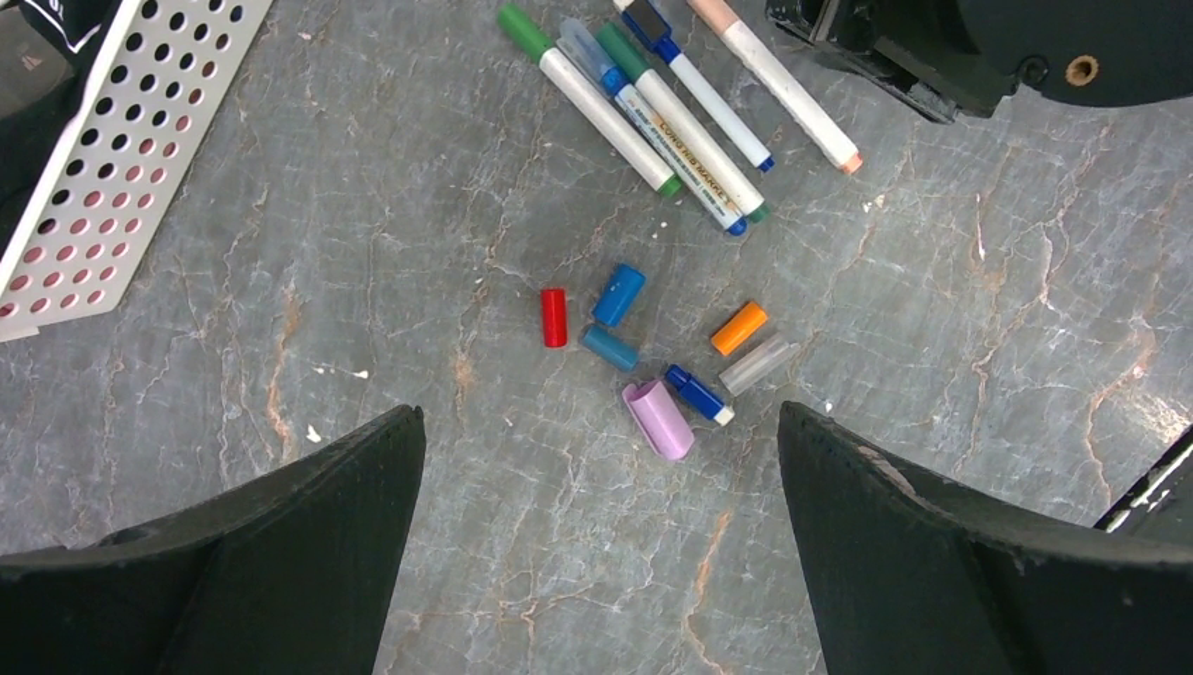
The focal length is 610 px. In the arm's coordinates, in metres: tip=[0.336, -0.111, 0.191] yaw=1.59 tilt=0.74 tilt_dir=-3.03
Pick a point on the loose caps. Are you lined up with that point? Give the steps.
Loose caps: pixel (618, 296)
Where the gripper would land if it went straight down: (630, 326)
Offset right in the picture ≈ -0.006 m
Offset up in the picture ≈ 0.017 m
Picture right, in the arm's axes = (cos(yaw), sin(yaw)) = (cos(1.59), sin(1.59)) = (-0.019, 1.000)
Picture up, in the arm's axes = (-sin(yaw), cos(yaw)) = (-1.000, -0.019)
Move = offset right × picture right + offset up × picture up = -0.006 × (-0.019, 1.000) + 0.017 × (-1.000, -0.019) = (-0.017, -0.006) m
Goal = tip + move = (0.336, -0.111) + (-0.017, -0.006) = (0.319, -0.117) m
Length of the move = √((-0.017)² + (-0.006)²) = 0.018 m
Lined up (within 0.02 m)? 0.018 < 0.02, so yes
